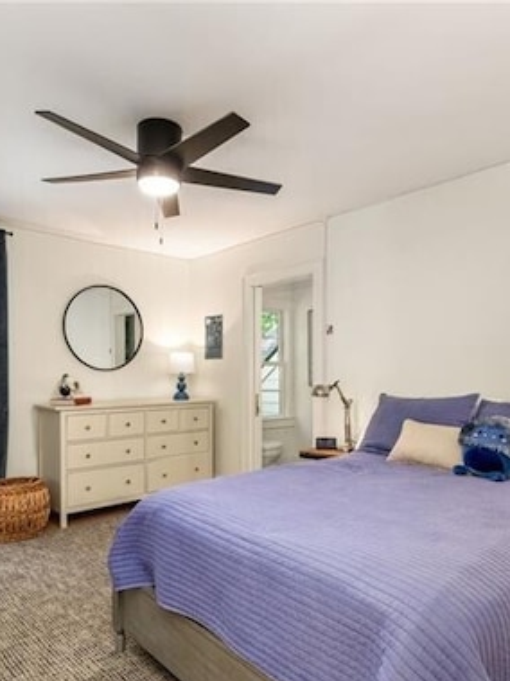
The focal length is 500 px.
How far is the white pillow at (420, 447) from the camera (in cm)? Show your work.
Edges: (390, 450), (461, 461)
Actual span ≈ 37.7 cm
Span in pixels = √((461 - 390)² + (461 - 450)²) = 72 px
Distance = focal length × actual span / span in pixels = 500 × 37.7 / 72 = 261.8 cm
